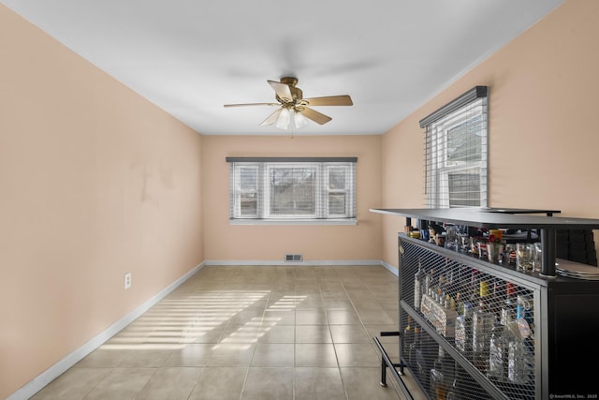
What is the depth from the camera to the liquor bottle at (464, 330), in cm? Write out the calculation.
Opposite edges: (464, 301), (463, 352)
True span across the view ~ 23.1 cm
Span in pixels = sqrt((464 - 463)**2 + (352 - 301)**2) = 51 px
Focal length ~ 280 px
Depth = focal length * true span / span in pixels = 280 * 23.1 / 51 = 126.8 cm
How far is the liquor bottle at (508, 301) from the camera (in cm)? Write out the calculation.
Opposite edges: (511, 283), (506, 325)
True span across the view ~ 16.2 cm
Span in pixels = sqrt((511 - 506)**2 + (325 - 283)**2) = 42 px
Depth = focal length * true span / span in pixels = 280 * 16.2 / 42 = 108.0 cm
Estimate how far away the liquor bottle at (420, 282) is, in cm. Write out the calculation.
Opposite edges: (420, 261), (416, 309)
True span across the view ~ 30.3 cm
Span in pixels = sqrt((420 - 416)**2 + (309 - 261)**2) = 48 px
Depth = focal length * true span / span in pixels = 280 * 30.3 / 48 = 176.8 cm
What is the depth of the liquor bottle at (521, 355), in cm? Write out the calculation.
Opposite edges: (520, 319), (520, 384)
True span across the view ~ 23.8 cm
Span in pixels = 384 - 319 = 65 px
Depth = focal length * true span / span in pixels = 280 * 23.8 / 65 = 102.5 cm
